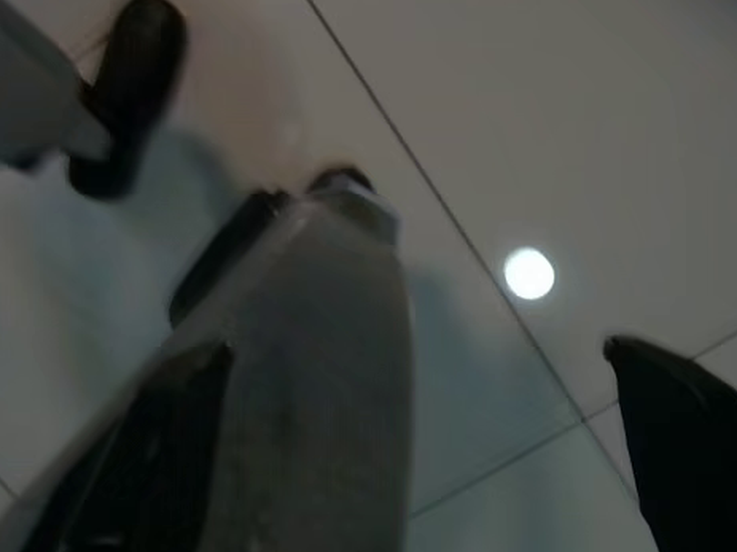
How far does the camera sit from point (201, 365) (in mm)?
100

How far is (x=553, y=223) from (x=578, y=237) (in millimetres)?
28

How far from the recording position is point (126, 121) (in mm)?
578

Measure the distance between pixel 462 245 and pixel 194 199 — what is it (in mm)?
256

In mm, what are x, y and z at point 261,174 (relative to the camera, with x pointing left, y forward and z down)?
(100, 600, -95)

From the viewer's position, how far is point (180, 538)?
0.286 ft

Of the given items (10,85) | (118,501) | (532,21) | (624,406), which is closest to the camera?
(118,501)

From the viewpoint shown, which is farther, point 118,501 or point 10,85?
point 10,85

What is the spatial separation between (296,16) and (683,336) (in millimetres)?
475

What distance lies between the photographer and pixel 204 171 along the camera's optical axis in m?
0.602

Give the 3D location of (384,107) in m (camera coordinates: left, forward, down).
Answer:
(-0.014, 0.588, -0.155)

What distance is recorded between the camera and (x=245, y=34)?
0.577 metres

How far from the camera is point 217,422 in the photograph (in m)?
0.106

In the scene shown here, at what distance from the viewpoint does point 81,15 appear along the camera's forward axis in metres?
0.580

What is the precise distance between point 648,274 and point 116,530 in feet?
2.045

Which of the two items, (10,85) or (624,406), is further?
(10,85)

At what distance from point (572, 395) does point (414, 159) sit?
27.9cm

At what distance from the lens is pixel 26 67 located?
0.344 metres

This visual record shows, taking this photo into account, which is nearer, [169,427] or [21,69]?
[169,427]

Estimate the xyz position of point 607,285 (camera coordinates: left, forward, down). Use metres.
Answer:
(-0.229, 0.621, 0.009)

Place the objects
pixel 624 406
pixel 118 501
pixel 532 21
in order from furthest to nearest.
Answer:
pixel 532 21 > pixel 624 406 > pixel 118 501

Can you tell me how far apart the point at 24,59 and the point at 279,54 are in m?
0.274

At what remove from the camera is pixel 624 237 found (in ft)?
2.010
